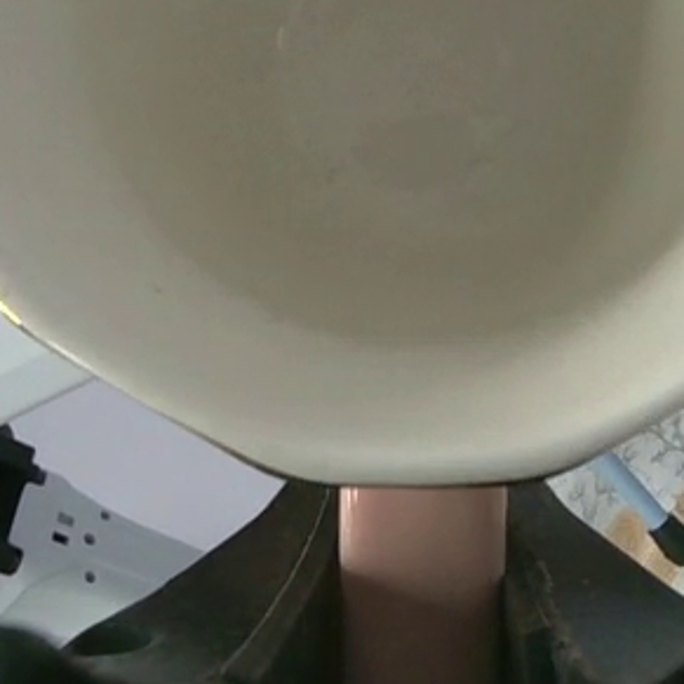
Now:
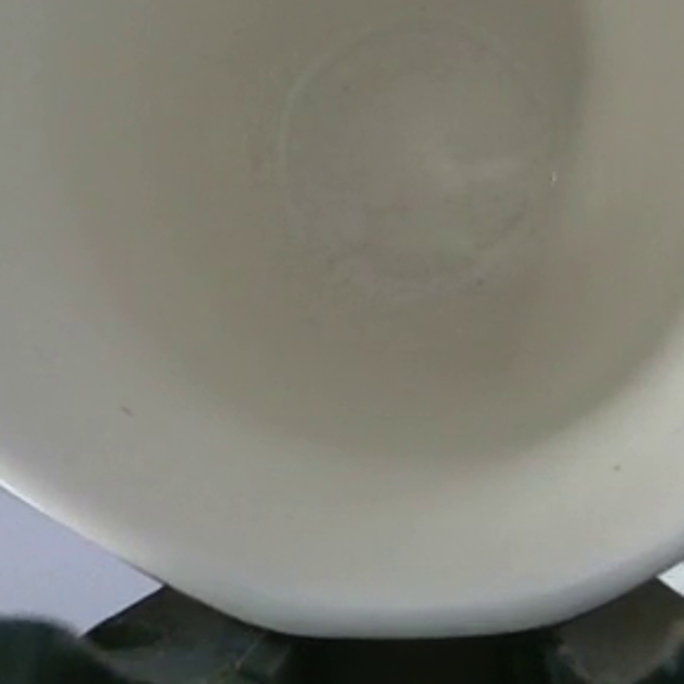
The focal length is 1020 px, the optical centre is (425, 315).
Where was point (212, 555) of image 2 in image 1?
moved
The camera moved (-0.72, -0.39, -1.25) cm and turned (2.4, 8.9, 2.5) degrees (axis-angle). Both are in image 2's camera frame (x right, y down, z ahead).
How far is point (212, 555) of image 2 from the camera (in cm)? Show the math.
In image 1: it moved, so can't triangulate
Depth by eye ≈ 7.8 cm
